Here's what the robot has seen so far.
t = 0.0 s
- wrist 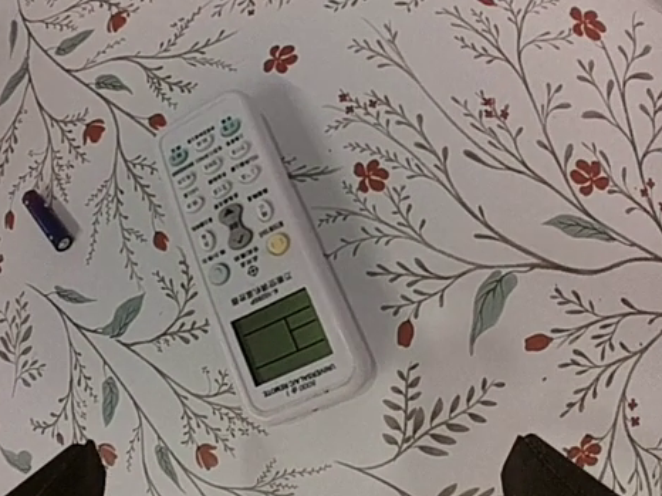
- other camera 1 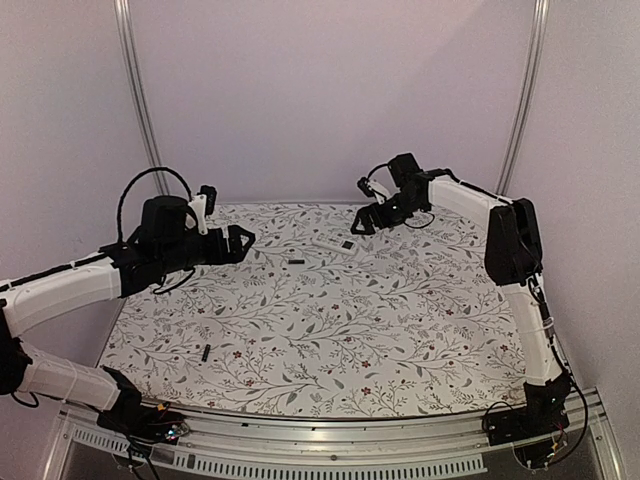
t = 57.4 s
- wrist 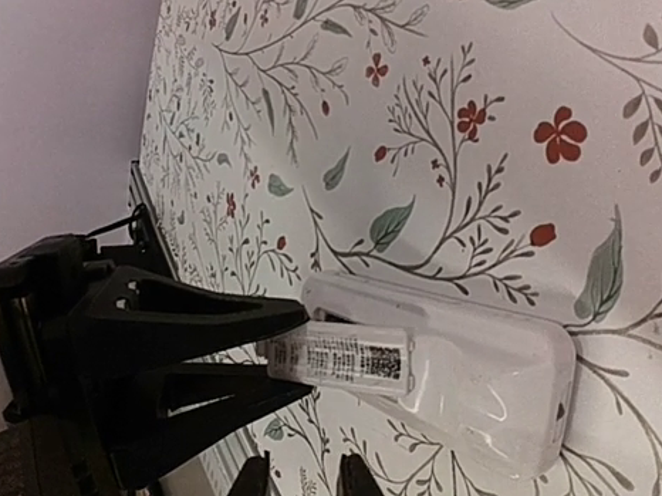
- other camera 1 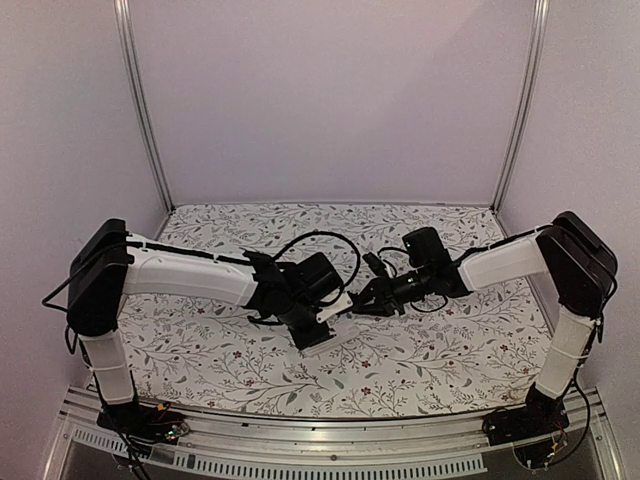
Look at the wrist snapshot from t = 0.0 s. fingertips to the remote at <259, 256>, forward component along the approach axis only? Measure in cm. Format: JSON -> {"estimate_cm": 9.3}
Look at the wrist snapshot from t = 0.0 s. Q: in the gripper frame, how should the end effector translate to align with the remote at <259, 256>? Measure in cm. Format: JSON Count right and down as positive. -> {"right_cm": -1.4, "down_cm": -0.3}
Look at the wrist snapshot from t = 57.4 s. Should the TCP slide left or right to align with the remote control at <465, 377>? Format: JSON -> {"estimate": "right"}
